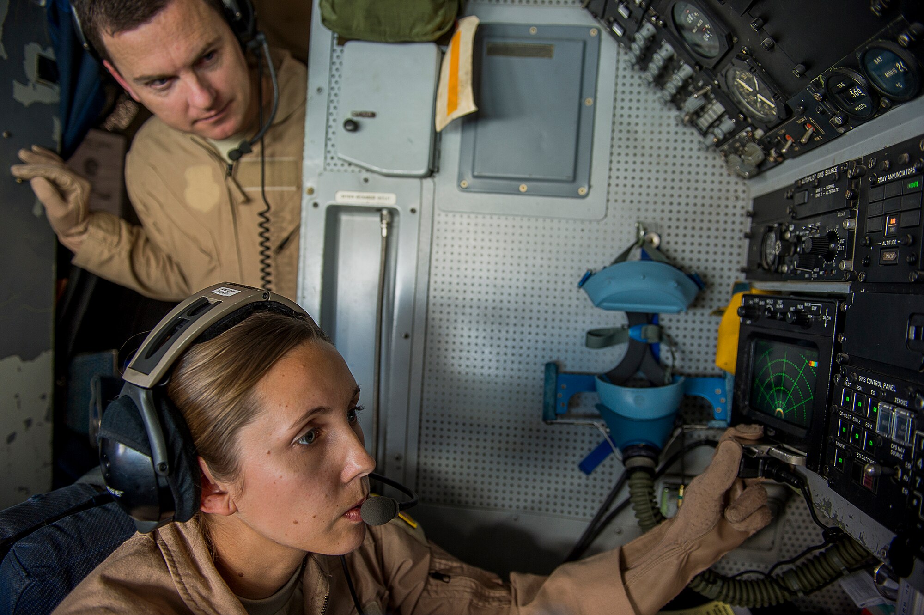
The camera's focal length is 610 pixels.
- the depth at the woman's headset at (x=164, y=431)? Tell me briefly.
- Roughly 47.5 centimeters.
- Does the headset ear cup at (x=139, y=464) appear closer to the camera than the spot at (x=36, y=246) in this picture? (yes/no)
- Yes
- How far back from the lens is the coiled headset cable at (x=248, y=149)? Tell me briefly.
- It's about 82.7 centimeters away.
